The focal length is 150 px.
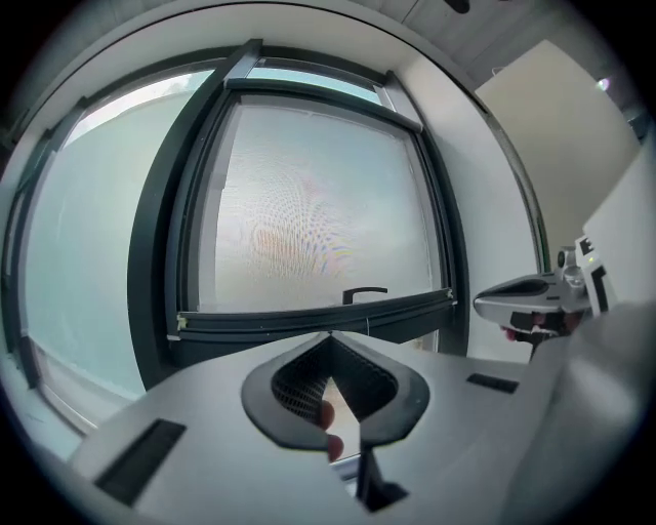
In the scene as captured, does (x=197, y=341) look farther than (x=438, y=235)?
No

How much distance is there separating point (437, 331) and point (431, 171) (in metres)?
0.659

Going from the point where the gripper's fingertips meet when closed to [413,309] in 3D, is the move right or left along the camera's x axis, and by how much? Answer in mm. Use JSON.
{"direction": "right", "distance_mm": 239}

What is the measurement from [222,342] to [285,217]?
1.091 feet

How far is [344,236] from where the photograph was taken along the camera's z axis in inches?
17.37

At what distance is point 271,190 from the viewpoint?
0.395 meters

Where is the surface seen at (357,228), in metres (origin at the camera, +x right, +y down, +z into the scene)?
(0.084, -0.100, 0.458)

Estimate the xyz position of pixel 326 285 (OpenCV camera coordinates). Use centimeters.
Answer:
(-0.8, 6.4, 40.5)

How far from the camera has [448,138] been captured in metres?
0.464

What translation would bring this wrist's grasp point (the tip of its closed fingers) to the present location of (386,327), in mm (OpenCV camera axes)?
(144, 123, 269)

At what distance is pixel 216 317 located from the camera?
0.269 meters

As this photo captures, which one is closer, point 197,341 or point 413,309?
point 197,341

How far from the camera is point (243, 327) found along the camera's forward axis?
283 mm

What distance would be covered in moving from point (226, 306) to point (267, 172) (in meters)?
0.379

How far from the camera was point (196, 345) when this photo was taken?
0.243 m

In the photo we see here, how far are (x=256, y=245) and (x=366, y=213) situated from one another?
33.9 cm

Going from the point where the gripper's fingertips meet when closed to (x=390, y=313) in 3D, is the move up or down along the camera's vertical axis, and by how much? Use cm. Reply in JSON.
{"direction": "down", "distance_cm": 8.6}

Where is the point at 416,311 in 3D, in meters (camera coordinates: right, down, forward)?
(0.258, 0.148, 0.412)

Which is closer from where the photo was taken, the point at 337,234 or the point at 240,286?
the point at 240,286

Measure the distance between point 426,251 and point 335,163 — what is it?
0.469 metres

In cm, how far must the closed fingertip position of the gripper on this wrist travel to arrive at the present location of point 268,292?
29.8

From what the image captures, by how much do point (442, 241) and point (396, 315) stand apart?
0.339 m

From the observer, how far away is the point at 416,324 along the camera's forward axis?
1.356 ft

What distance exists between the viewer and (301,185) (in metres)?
0.424

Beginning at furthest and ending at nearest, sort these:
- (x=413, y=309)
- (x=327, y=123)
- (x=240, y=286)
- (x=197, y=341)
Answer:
(x=327, y=123) → (x=413, y=309) → (x=240, y=286) → (x=197, y=341)

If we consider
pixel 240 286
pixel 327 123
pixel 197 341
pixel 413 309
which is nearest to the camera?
pixel 197 341

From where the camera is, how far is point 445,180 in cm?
49.5
